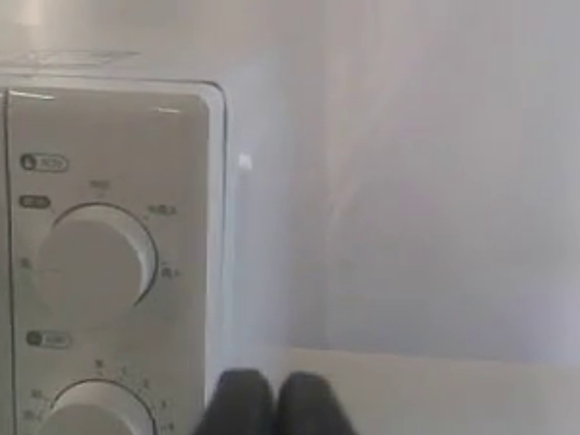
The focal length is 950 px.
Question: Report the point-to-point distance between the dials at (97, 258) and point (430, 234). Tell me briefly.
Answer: That's roughly 44.8 cm.

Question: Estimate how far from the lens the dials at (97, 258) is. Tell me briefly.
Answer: Close to 35.9 cm.

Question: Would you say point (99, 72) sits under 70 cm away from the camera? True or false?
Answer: true

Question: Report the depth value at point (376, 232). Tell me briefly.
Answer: Roughly 77.4 cm from the viewpoint.

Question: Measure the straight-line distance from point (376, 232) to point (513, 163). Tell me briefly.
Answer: Best guess: 12.1 cm.

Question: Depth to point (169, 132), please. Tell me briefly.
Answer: The camera is 35.5 cm from point (169, 132).

